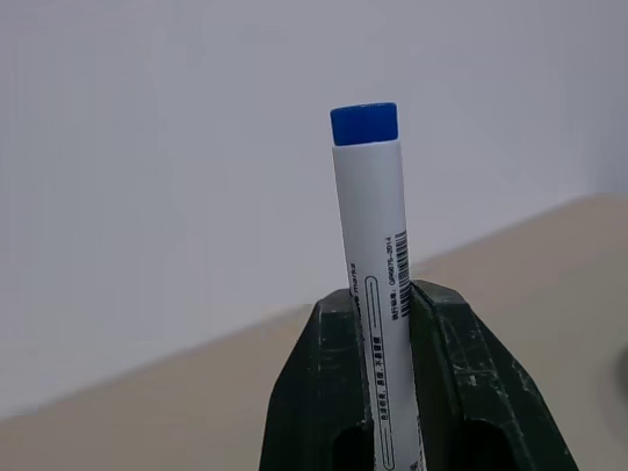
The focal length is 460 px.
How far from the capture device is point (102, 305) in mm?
530

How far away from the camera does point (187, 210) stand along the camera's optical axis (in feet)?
1.777

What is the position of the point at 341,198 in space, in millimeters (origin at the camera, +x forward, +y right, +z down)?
(91, 6, -7)

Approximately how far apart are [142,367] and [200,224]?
18.0 cm

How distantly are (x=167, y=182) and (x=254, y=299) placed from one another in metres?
0.182

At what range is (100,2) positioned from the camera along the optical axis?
0.467 metres

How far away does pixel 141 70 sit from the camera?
1.620 feet

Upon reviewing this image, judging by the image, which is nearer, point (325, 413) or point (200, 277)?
point (325, 413)

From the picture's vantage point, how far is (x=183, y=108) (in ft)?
1.697

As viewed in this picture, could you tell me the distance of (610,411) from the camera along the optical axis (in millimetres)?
309

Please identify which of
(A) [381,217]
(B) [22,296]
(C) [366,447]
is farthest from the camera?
(B) [22,296]

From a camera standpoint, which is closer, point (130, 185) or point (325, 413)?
point (325, 413)

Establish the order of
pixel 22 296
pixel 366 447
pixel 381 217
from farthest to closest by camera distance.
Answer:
pixel 22 296 > pixel 381 217 > pixel 366 447

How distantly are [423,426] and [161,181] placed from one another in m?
0.491

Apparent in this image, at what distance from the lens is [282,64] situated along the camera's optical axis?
549mm

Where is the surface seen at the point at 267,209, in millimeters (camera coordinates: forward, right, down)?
(577, -57, -32)

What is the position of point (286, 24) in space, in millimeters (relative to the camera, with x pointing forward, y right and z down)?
(541, -32, -245)

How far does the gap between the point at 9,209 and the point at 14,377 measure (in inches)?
7.37

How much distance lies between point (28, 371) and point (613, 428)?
56.5cm

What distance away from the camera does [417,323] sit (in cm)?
8.7

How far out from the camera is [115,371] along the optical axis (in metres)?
0.549

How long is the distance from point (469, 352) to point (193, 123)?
0.503 metres

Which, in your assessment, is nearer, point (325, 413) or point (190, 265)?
point (325, 413)
